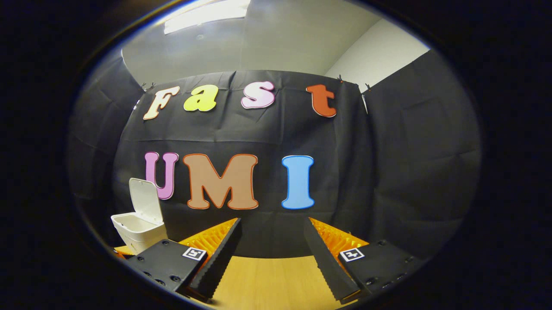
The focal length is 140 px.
Find the distance between point <279, 93> and point <276, 231>. Give it in inches.
Answer: 32.9 in
Can you tell how far point <314, 168> is from the camera in inches?
Answer: 26.0 in
Find how much deeper point <279, 93> is than point <276, 231> in this image. Give it in inches.
Answer: 4.2 in
Of the two, point <291, 93> and point <220, 230>, which one is farther back?
Answer: point <291, 93>
Next, the distance between point <273, 225> and point <220, 230>. Give it in inches.
Answer: 21.7 in
Could you check if point <363, 165> is closer to the camera than 10 in? Answer yes or no.
Answer: no
